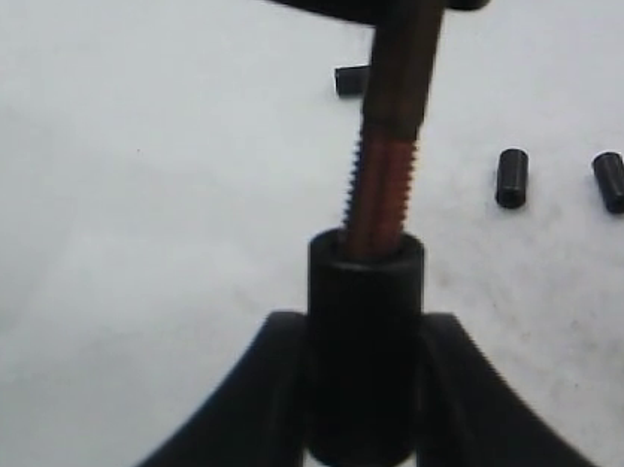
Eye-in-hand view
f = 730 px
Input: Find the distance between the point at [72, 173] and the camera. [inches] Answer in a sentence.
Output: The camera is 17.8 in from the point at [72, 173].
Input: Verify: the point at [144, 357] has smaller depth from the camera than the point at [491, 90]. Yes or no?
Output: Yes
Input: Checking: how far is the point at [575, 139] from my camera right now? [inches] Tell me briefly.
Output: Maybe 17.7 in.
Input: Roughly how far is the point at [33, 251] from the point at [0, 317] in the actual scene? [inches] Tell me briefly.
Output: Straight line: 1.6 in.
